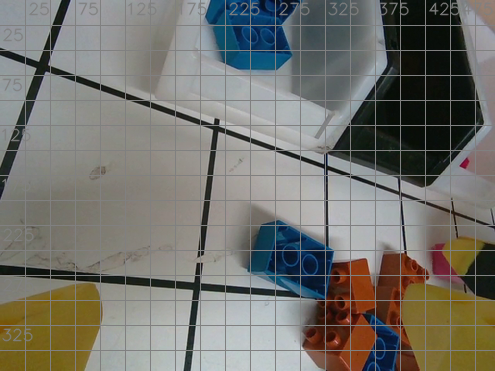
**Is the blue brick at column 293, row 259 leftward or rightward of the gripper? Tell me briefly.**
Looks like right.

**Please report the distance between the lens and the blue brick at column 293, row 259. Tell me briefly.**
Depth: 18.5 cm.

